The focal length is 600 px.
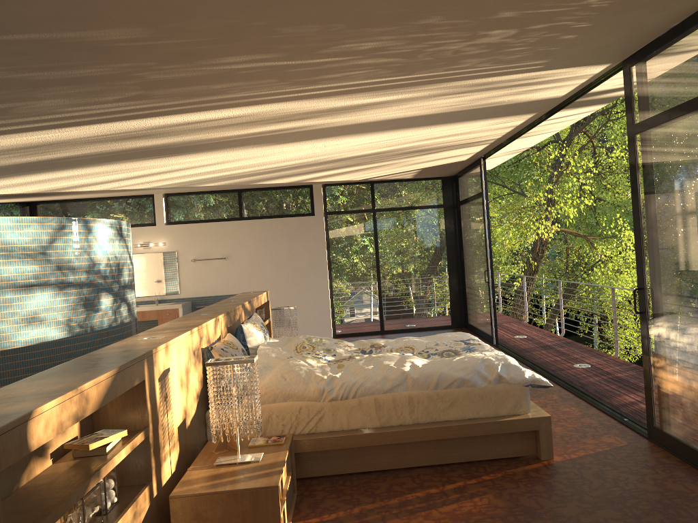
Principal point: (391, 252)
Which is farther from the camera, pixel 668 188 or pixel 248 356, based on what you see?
pixel 668 188

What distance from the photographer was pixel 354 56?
257cm

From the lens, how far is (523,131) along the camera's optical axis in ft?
20.3

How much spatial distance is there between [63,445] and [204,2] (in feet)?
5.75

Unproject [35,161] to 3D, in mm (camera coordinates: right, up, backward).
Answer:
(-1823, 469, -3086)

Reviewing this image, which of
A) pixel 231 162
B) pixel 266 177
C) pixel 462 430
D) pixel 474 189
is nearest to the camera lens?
pixel 462 430

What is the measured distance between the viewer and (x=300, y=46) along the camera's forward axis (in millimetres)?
2309

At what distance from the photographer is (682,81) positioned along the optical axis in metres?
3.29

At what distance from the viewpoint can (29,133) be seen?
8.60ft

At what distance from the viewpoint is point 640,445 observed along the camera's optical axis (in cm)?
385

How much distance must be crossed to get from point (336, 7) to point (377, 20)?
249 mm

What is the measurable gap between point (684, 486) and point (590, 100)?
3.35m

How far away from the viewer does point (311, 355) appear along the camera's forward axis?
4.19 metres

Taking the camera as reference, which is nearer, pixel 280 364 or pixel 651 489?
pixel 651 489

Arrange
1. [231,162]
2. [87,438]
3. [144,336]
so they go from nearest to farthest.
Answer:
[87,438], [144,336], [231,162]

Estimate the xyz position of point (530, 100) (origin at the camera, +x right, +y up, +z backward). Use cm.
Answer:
(106, 116, -459)

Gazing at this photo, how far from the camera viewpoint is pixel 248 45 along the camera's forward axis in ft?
7.14

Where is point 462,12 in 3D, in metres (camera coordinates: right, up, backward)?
(0.28, 0.93, -2.34)

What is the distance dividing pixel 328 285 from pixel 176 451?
6563 millimetres

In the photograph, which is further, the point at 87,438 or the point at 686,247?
the point at 686,247

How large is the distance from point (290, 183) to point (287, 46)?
4590 mm

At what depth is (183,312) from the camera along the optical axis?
8906 millimetres

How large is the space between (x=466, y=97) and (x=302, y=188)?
6.00 metres
